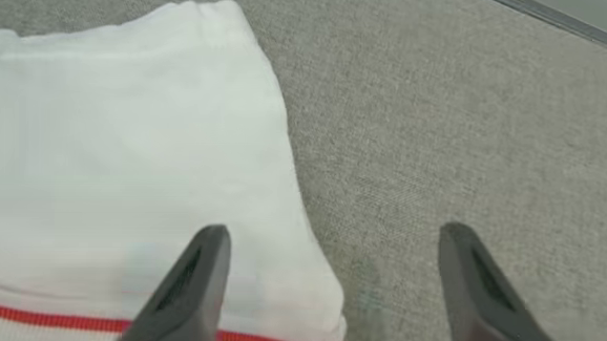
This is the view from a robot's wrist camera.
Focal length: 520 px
[INFO] the spot at pixel 460,86 rearward offset from the white sleeve at pixel 71,141 (cm): 2.4
[INFO] farthest of the spot at pixel 128,2 and the spot at pixel 258,336: spot at pixel 128,2
[INFO] less depth (the spot at pixel 461,57 vs the spot at pixel 30,313): spot at pixel 30,313
[INFO] the spot at pixel 520,184 depth beyond the spot at pixel 216,273 (cm): 7.0
[INFO] straight-line distance the white sleeve at pixel 71,141 to the spot at pixel 461,57 (cm): 13.3
